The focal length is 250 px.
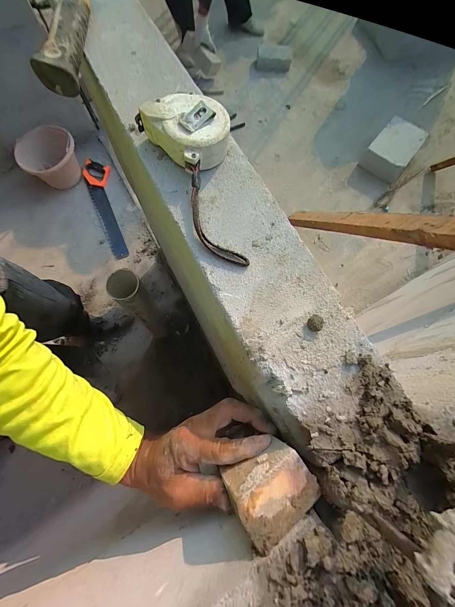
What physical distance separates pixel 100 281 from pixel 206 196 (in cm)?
105.2

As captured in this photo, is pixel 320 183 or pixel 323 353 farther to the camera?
pixel 320 183

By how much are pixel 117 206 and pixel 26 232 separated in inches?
19.52

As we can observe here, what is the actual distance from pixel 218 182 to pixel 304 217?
870 millimetres

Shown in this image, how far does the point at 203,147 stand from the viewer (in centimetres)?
22.0

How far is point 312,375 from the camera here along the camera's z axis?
7.75 inches

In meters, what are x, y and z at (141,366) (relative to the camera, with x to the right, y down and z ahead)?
(-0.348, 0.257, 1.002)

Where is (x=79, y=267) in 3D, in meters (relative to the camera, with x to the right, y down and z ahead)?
(-0.689, -0.168, 1.152)

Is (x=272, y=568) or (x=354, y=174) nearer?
(x=272, y=568)

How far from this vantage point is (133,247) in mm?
1204

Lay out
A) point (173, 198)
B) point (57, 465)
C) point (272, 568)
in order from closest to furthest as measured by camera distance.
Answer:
point (272, 568) < point (173, 198) < point (57, 465)

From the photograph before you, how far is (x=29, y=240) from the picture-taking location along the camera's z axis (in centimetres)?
126.3

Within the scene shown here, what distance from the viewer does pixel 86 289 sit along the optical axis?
111.1 centimetres

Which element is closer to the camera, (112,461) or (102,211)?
(112,461)

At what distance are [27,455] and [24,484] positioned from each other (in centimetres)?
9.5

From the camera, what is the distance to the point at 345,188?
1.268m

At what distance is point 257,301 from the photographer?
212 mm

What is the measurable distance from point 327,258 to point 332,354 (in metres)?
1.063

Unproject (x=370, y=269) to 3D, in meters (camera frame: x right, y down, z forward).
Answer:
(0.670, -0.161, 1.158)

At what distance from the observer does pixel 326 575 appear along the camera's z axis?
152 millimetres

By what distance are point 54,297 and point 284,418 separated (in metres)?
0.597

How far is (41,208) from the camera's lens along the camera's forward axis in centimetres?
129.8

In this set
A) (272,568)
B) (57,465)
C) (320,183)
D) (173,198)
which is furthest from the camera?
(320,183)
